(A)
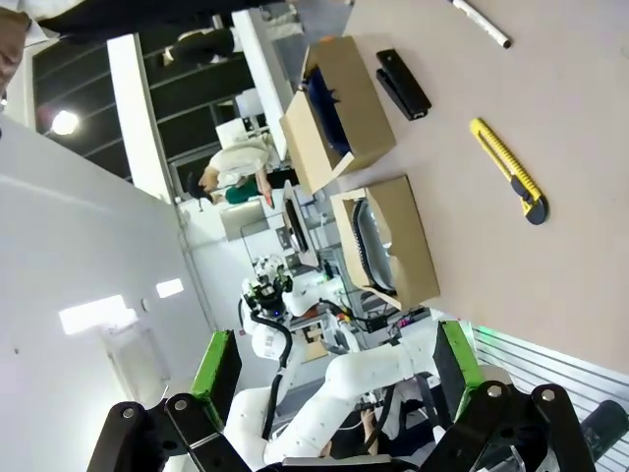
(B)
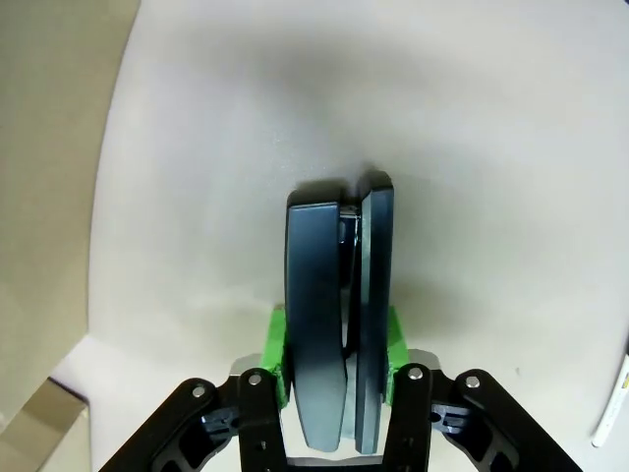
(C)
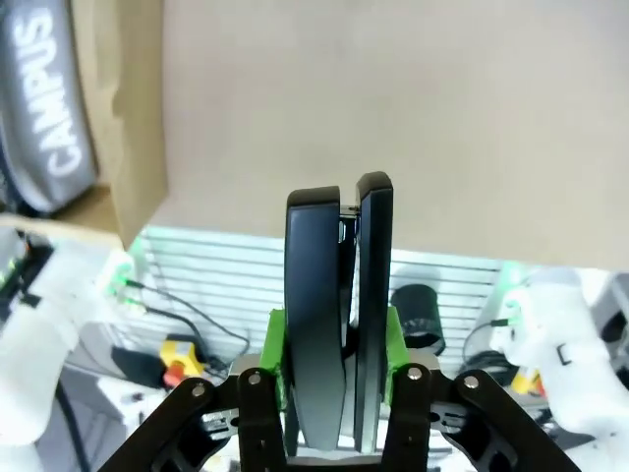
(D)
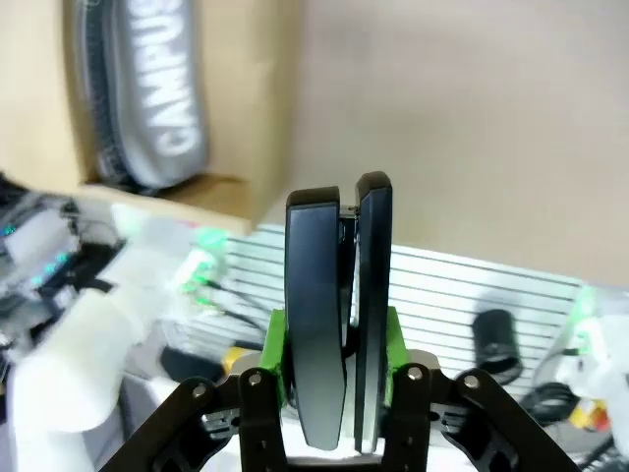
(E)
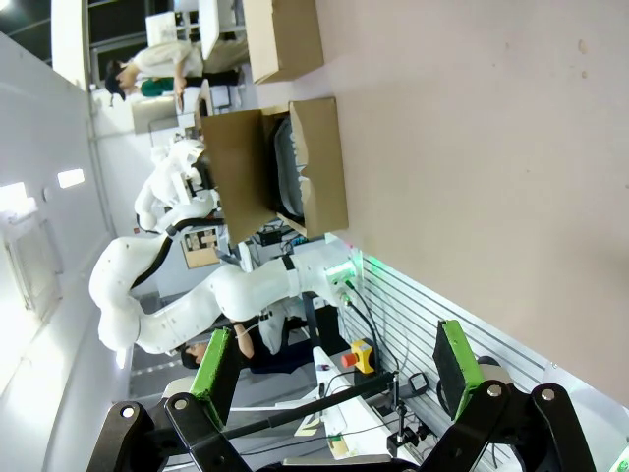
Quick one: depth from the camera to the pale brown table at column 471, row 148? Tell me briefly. Looks like 34 cm.
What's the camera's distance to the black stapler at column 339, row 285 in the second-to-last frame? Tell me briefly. Roughly 11 cm.
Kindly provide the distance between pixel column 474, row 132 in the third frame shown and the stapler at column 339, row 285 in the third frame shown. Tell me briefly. They're about 22 cm apart.
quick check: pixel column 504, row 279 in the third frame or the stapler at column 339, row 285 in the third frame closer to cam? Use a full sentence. The stapler at column 339, row 285 in the third frame is nearer the lens.
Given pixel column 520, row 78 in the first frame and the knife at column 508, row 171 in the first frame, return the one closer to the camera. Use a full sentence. Pixel column 520, row 78 in the first frame is in front.
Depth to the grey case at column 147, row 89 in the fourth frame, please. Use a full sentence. The grey case at column 147, row 89 in the fourth frame sits about 26 cm away.
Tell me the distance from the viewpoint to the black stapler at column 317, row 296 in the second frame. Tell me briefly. Roughly 12 cm from the viewpoint.
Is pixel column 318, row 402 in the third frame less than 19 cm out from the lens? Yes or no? Yes
